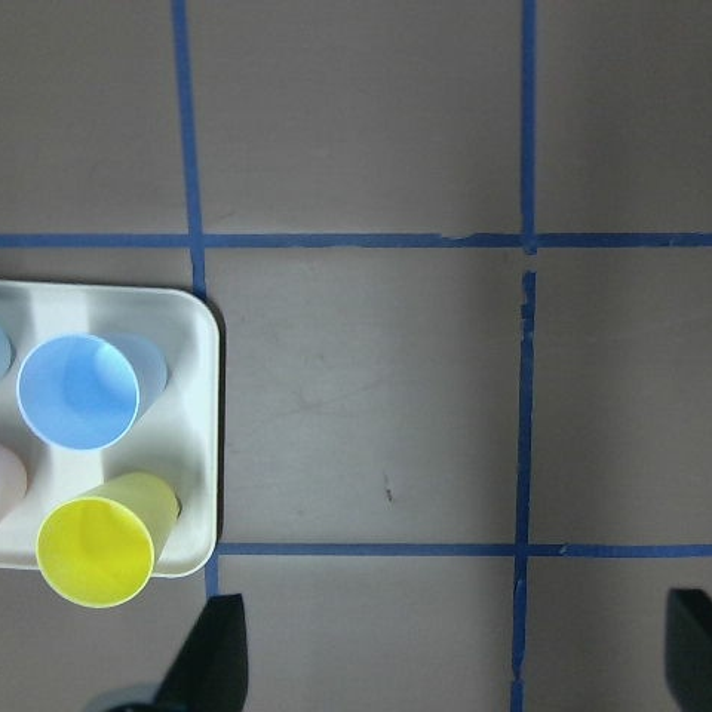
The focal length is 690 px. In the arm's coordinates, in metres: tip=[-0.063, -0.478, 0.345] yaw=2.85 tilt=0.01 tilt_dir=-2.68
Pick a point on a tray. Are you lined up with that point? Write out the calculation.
Tray: at (172, 444)
Going straight down, the gripper lands at: (416, 384)
Offset right in the picture ≈ -0.185 m
Offset up in the picture ≈ -0.042 m
Picture right, in the arm's axes = (cos(yaw), sin(yaw)) = (cos(2.85), sin(2.85)) = (-0.958, 0.287)
Picture up, in the arm's axes = (-sin(yaw), cos(yaw)) = (-0.287, -0.958)
Move = offset right × picture right + offset up × picture up = -0.185 × (-0.958, 0.287) + (-0.042) × (-0.287, -0.958) = (0.189, -0.013) m
New position = tip + move = (-0.063, -0.478) + (0.189, -0.013) = (0.126, -0.491) m
Distance to move = √(0.189² + (-0.013)²) = 0.189 m
Lined up (within 0.02 m)? 0.189 ≥ 0.02, so no
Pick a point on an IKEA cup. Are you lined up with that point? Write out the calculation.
IKEA cup: at (100, 545)
Going straight down, the gripper lands at: (416, 384)
Offset right in the picture ≈ -0.231 m
Offset up in the picture ≈ -0.107 m
Picture right, in the arm's axes = (cos(yaw), sin(yaw)) = (cos(2.85), sin(2.85)) = (-0.958, 0.287)
Picture up, in the arm's axes = (-sin(yaw), cos(yaw)) = (-0.287, -0.958)
Move = offset right × picture right + offset up × picture up = -0.231 × (-0.958, 0.287) + (-0.107) × (-0.287, -0.958) = (0.252, 0.036) m
New position = tip + move = (-0.063, -0.478) + (0.252, 0.036) = (0.189, -0.442) m
Distance to move = √(0.252² + 0.036²) = 0.255 m
Lined up (within 0.02 m)? 0.255 ≥ 0.02, so no
